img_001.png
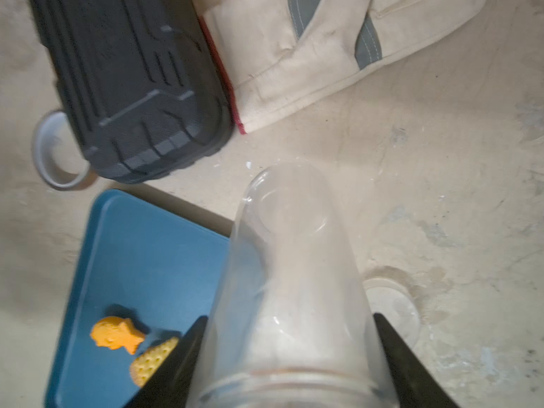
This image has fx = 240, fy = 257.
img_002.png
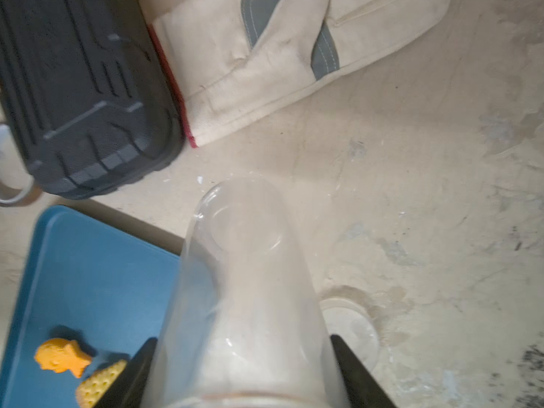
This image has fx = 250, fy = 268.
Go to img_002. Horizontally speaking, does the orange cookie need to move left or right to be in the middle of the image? right
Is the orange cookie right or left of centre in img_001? left
